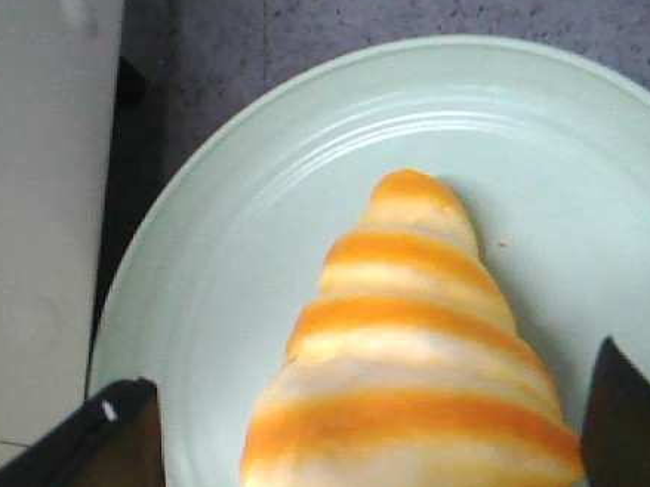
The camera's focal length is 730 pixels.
Determine whether the bread at (410, 409) is located at a distance greater than 30 centimetres from the camera. No.
How far do you reckon the bread at (410, 409) is from the spot at pixel (575, 367)? Measure in centimetres. Round it. Roughly 7 centimetres.
Find the distance between the spot at pixel (271, 284) and the spot at pixel (563, 162). Measure in centimetres. Round it. Roughly 10 centimetres.
Find the distance between the spot at pixel (212, 202) and the camera. Measure in centimetres. Round it. Roughly 25 centimetres.
The spot at pixel (191, 136) and the spot at pixel (271, 284): which is further from the camera? The spot at pixel (191, 136).
From this vantage point, how far off is the spot at pixel (382, 243)? Measure in centimetres. Round it. Roughly 20 centimetres.
Which one is less deep in the scene, the spot at pixel (563, 162) or the spot at pixel (484, 327)? The spot at pixel (484, 327).
the depth at the spot at pixel (575, 367)? Measure in centimetres. Round it. Roughly 20 centimetres.
